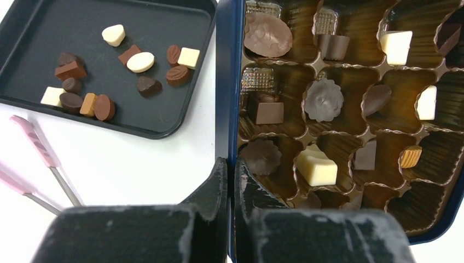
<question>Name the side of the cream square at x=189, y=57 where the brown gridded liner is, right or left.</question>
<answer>right</answer>
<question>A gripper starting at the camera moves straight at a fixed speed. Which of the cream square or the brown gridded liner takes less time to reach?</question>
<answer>the brown gridded liner</answer>
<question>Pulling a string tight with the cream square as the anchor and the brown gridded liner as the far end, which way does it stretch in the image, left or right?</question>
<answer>right</answer>
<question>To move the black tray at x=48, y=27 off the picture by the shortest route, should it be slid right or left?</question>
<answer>left</answer>
